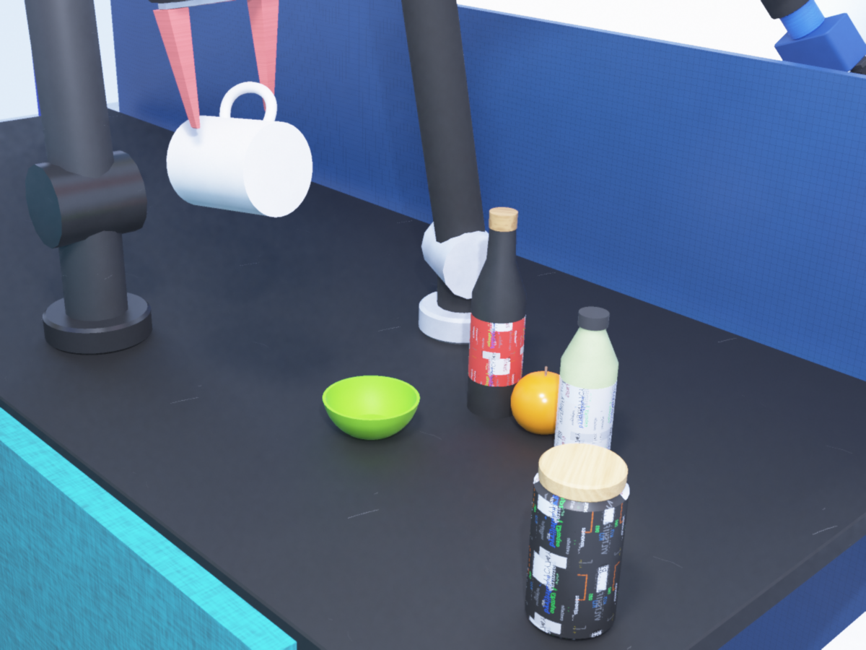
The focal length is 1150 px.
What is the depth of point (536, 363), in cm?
141.8
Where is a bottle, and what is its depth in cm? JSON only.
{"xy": [496, 322], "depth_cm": 123.8}
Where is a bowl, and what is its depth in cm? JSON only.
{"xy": [371, 405], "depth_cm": 128.1}
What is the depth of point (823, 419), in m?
1.302
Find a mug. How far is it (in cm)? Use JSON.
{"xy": [241, 160], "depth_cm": 103.7}
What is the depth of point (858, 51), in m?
1.487
